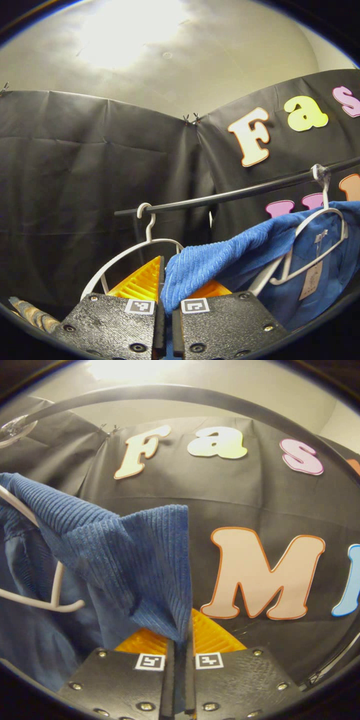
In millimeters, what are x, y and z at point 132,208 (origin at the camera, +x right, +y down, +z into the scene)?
(-179, 123, 582)

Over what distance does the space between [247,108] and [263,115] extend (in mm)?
141

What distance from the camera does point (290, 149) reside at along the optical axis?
25.09 inches

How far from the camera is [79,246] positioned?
39.2 centimetres

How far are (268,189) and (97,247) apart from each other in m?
0.52

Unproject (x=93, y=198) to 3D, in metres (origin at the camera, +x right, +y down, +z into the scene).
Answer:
(-0.290, 0.071, 0.481)

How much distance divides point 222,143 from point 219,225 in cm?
56.7

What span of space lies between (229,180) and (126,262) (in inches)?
27.99

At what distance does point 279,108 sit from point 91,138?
96.0cm

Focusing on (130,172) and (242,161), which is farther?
(242,161)

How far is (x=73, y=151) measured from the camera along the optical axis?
18.57 inches

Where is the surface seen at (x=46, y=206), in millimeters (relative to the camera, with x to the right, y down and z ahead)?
(-408, 92, 359)

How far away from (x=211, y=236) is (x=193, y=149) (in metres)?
0.64

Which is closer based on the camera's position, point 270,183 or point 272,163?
point 270,183

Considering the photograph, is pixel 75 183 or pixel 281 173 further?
pixel 281 173

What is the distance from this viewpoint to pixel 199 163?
41.01 inches

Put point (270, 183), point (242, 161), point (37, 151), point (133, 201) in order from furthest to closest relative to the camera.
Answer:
point (242, 161) → point (133, 201) → point (37, 151) → point (270, 183)

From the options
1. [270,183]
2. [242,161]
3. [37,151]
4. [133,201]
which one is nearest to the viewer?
[270,183]

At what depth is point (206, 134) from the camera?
1.09 meters

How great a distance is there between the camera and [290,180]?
226 mm

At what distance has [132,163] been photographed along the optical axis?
65.1 centimetres

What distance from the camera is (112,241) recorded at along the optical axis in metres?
0.48

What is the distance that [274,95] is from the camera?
70.5 centimetres
